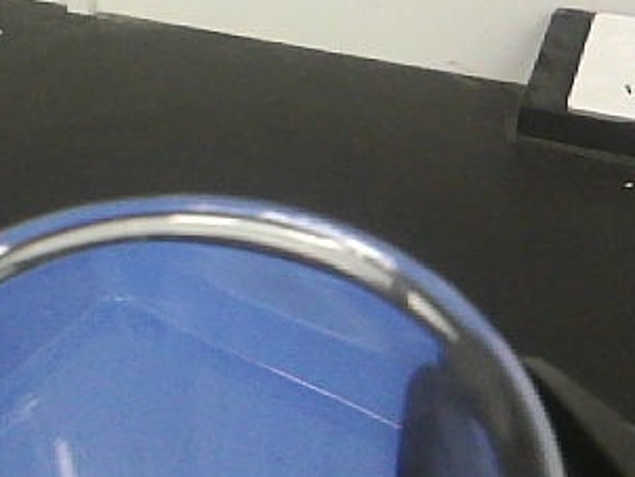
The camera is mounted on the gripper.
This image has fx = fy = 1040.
[INFO] nearer to lens (the spot at pixel [68, 288] / the spot at pixel [438, 246]): spot at pixel [68, 288]
[INFO] more remote of the spot at pixel [453, 148] and the spot at pixel [440, 431]: spot at pixel [453, 148]
[INFO] distance from camera to the spot at pixel [326, 324] (millimeters): 109
[INFO] depth to the spot at pixel [213, 22] (millimeters): 942
[INFO] the spot at pixel [150, 454] depth from viewpoint (millimeters): 112
[INFO] measured distance the spot at pixel [326, 324] to the spot at pixel [68, 288] (millimeters): 27
